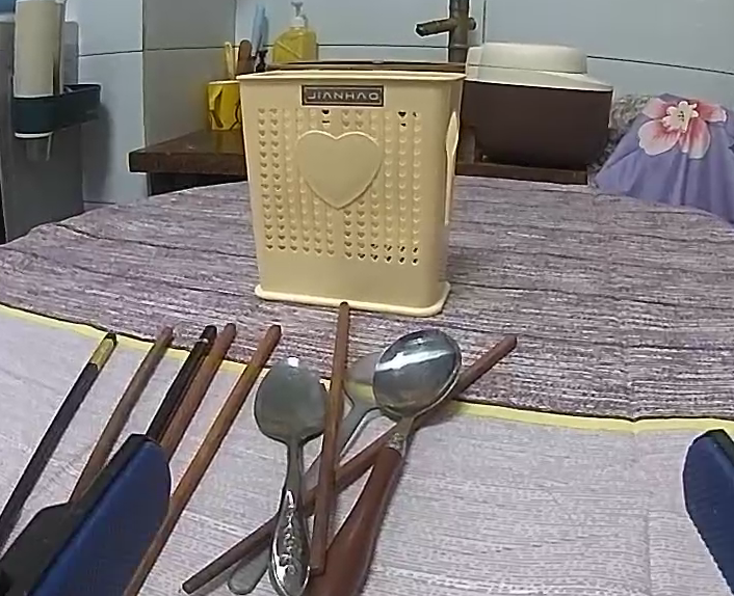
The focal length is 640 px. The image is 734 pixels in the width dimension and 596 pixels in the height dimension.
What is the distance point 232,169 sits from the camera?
1050 mm

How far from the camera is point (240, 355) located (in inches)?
14.53

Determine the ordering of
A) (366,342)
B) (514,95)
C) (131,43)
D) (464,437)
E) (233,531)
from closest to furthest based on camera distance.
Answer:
(233,531)
(464,437)
(366,342)
(514,95)
(131,43)

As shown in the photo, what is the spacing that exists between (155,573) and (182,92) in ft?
3.942

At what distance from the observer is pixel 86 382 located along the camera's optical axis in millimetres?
331

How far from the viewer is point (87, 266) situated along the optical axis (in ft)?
1.666

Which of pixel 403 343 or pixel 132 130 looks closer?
pixel 403 343

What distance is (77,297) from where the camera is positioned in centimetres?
44.6

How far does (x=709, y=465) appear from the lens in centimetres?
9.5

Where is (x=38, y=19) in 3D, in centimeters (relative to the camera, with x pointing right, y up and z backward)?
(-54.9, 44.2, -87.7)

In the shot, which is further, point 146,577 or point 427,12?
point 427,12

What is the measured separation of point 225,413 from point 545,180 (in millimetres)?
748

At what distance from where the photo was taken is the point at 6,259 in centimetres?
52.1

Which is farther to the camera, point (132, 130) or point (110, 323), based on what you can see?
point (132, 130)

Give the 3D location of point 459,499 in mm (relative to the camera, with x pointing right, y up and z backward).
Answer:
(36, -83, -250)

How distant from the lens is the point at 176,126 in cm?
124.1

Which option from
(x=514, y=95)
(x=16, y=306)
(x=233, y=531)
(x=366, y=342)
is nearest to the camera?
(x=233, y=531)

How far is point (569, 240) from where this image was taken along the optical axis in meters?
0.566

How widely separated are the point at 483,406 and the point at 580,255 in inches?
10.13

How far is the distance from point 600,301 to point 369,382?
0.196 meters

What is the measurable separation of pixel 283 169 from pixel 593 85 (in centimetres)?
64.2

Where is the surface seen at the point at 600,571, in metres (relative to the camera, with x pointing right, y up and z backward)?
(0.081, -0.099, -0.203)

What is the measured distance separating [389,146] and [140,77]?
2.950ft
